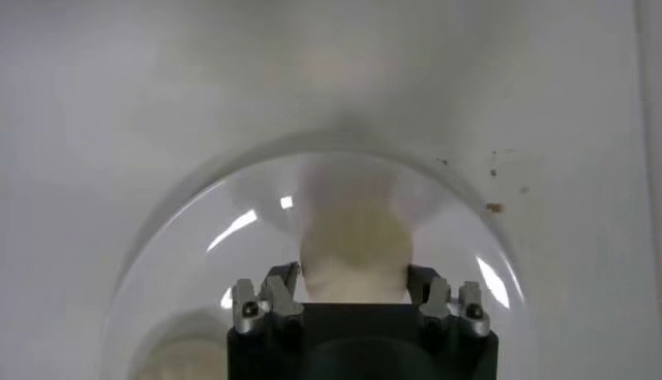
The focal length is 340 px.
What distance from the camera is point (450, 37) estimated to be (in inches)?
11.50

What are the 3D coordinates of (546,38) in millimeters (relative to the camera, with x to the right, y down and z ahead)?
(190, -137, 301)

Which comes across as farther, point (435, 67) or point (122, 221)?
point (435, 67)

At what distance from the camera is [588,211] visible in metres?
0.30

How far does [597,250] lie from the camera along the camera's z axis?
0.30 meters

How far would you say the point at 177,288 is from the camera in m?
0.25

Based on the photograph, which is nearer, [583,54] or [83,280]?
[83,280]

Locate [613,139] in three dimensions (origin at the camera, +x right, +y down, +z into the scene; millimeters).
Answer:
(252, -47, 303)

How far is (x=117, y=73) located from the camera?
0.26 metres

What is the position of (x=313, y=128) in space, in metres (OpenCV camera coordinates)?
(-0.017, -0.051, 0.277)

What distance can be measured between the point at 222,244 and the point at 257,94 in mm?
122

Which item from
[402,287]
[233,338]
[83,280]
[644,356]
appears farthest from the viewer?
[644,356]

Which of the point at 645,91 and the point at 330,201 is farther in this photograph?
the point at 645,91

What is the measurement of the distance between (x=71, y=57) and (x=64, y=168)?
0.09 meters

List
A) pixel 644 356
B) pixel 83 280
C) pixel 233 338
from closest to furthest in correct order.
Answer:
1. pixel 233 338
2. pixel 83 280
3. pixel 644 356

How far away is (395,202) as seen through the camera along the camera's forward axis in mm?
268

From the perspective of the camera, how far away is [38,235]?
253 mm

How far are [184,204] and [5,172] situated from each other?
5.60 inches

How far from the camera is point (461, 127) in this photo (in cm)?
29.0

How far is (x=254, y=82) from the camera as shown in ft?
0.90

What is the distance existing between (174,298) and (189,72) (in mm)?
175

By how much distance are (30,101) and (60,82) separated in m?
0.03

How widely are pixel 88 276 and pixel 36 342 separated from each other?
0.191ft
